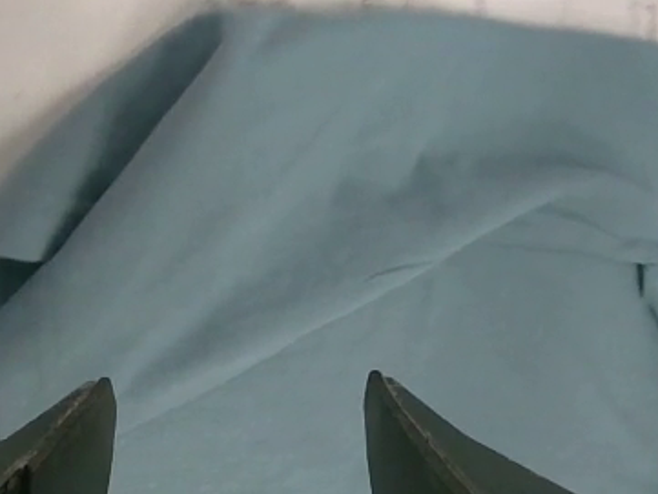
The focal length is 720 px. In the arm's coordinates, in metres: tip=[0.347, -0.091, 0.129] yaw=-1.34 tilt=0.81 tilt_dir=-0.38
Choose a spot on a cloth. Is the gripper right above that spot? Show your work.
Cloth: at (551, 226)
Spot straight below the gripper: (67, 292)
Error right in the picture ~ 0.270 m
Error up in the picture ~ 0.002 m
Picture right, in the arm's axes = (cos(yaw), sin(yaw)) = (cos(-1.34), sin(-1.34)) = (0.229, -0.973)
Picture up, in the arm's axes = (-sin(yaw), cos(yaw)) = (0.973, 0.229)
Move = error right * picture right + error up * picture up = 0.270 * (0.229, -0.973) + 0.002 * (0.973, 0.229) = (0.064, -0.262) m
Goal = tip + move = (0.347, -0.091) + (0.064, -0.262) = (0.411, -0.353) m
Distance to move = sqrt(0.064**2 + (-0.262)**2) = 0.270 m
Lined up (within 0.02 m)? 0.270 >= 0.02, so no
